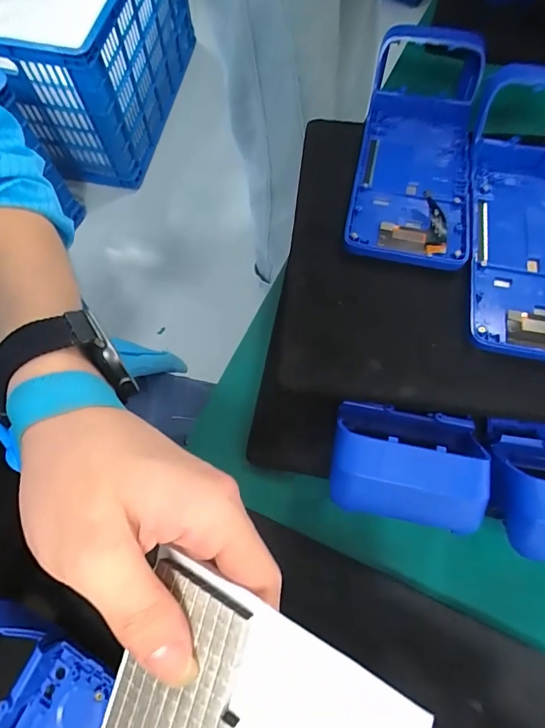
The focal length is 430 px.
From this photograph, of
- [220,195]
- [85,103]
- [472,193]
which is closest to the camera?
[472,193]

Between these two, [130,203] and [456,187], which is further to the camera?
[130,203]

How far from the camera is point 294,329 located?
10.70 inches

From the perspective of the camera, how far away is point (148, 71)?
124.2cm

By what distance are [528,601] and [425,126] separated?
34.2cm

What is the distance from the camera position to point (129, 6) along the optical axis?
1.051 m

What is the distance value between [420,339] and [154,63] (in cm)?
138.8

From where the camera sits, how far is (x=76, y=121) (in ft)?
3.641

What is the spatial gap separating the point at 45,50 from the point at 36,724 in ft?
3.743

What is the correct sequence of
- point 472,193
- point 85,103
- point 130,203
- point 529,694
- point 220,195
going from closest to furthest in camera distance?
1. point 529,694
2. point 472,193
3. point 85,103
4. point 220,195
5. point 130,203

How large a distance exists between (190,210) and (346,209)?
114.7cm

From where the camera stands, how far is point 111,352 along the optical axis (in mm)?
214

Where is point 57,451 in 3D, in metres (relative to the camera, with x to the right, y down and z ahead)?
(-0.088, 0.036, 0.177)

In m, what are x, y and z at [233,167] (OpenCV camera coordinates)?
(-0.106, -0.536, 1.187)

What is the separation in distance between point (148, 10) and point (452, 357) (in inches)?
53.04

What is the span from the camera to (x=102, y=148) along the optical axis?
1.168m

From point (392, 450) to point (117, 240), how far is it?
1432mm

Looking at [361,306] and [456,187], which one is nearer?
[361,306]

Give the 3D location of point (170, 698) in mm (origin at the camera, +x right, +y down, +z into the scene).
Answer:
(-40, 131, 169)

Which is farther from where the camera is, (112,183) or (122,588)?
(112,183)

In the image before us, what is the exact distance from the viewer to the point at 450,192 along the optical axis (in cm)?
30.8

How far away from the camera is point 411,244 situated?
0.282 meters

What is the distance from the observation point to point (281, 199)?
2.768 ft
